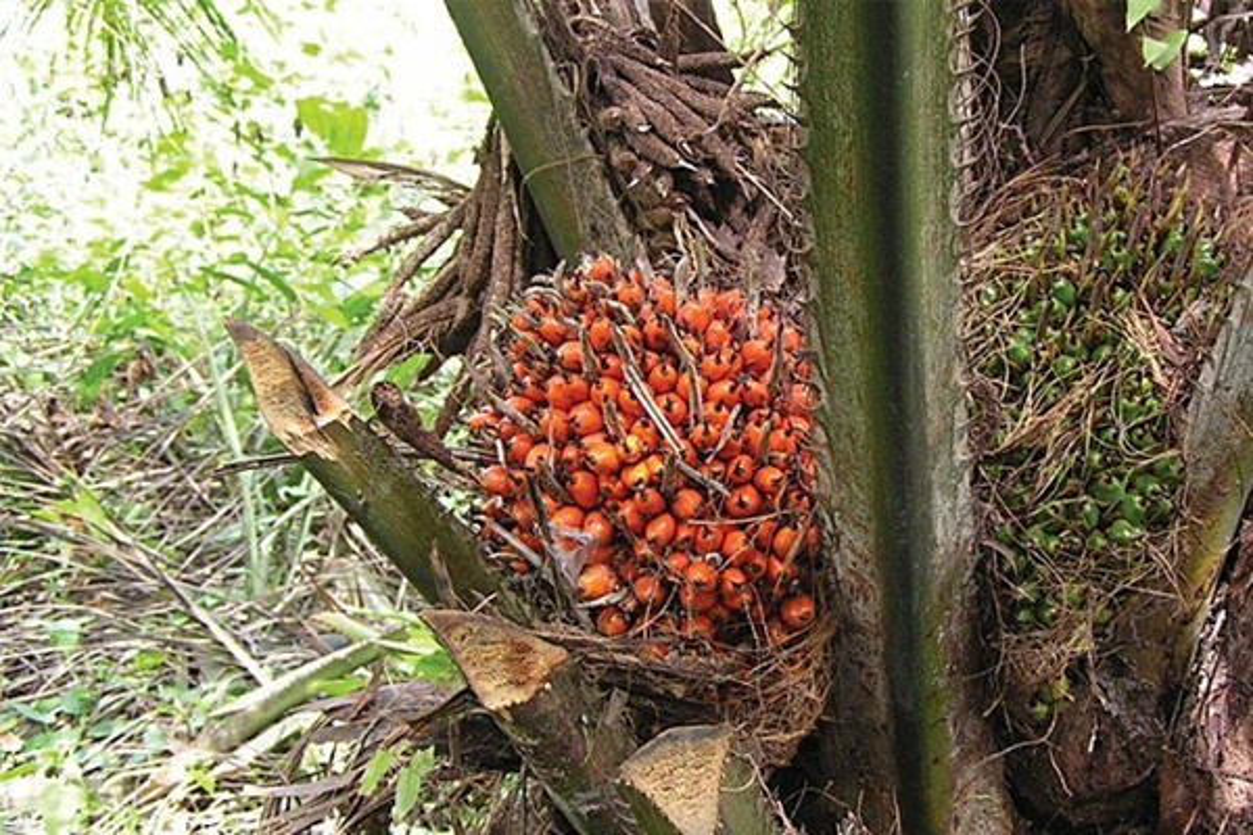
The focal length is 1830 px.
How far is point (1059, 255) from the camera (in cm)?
171.5
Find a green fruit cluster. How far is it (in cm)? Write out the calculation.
Position in the image: (1089, 397)
Endpoints: (1043, 719), (1122, 163)
Span in pixels = sqrt((1122 - 1043)^2 + (719 - 163)^2) = 562 px
True span ≈ 50.7 cm
Depth = focal length * true span / span in pixels = 1830 * 50.7 / 562 = 165.1 cm
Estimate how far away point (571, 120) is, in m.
1.972
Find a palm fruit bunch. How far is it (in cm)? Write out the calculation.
Position in the image: (654, 458)
Endpoints: (554, 278), (759, 641)
Span in pixels = sqrt((759 - 554)^2 + (641 - 278)^2) = 417 px
True span ≈ 37.3 cm
Depth = focal length * true span / span in pixels = 1830 * 37.3 / 417 = 163.7 cm
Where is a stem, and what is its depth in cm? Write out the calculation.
Position in the image: (364, 474)
Endpoints: (228, 324), (506, 602)
Span in pixels = sqrt((506 - 228)^2 + (602 - 324)^2) = 393 px
True span ≈ 31.7 cm
Depth = focal length * true span / span in pixels = 1830 * 31.7 / 393 = 147.6 cm
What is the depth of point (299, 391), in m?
1.457
